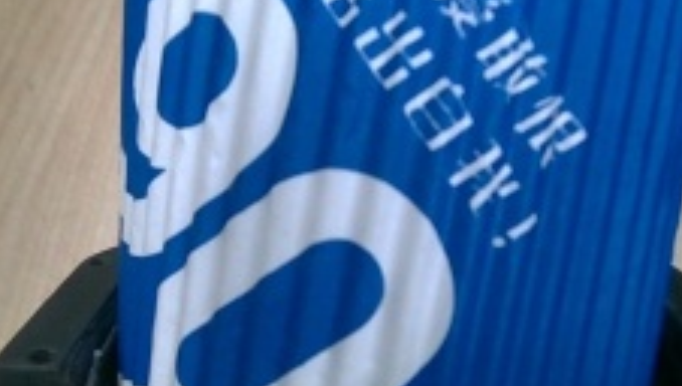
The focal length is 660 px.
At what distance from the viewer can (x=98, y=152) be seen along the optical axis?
16.5cm

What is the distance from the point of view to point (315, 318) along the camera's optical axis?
55 mm

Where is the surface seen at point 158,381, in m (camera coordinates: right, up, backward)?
(-0.018, -0.018, -0.061)

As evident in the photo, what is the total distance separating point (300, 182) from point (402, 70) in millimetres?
12

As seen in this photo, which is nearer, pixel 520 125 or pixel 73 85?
pixel 520 125

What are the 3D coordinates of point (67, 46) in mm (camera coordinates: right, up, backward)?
(-75, 40, -177)

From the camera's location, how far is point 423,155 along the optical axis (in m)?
0.05

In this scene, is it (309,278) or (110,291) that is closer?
(309,278)

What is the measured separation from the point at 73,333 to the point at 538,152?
5.1cm

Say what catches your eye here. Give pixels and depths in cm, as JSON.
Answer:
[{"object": "paper cup", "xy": [381, 233], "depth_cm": 5.5}]

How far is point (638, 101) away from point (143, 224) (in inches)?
1.77

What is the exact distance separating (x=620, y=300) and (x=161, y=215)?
42 mm

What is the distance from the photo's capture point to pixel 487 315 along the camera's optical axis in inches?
2.19

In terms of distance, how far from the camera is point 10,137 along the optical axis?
0.538 ft

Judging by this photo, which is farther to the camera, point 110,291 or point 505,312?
point 110,291

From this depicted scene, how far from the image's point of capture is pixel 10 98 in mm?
169

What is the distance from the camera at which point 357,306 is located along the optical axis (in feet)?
0.18

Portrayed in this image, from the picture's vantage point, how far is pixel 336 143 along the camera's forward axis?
0.05 metres
